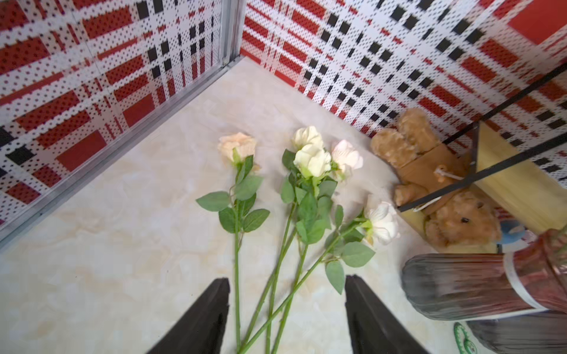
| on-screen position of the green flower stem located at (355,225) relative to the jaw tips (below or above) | above |
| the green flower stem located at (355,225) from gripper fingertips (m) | 0.337 |
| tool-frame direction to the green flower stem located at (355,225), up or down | down |
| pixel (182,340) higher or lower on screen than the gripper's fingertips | lower |
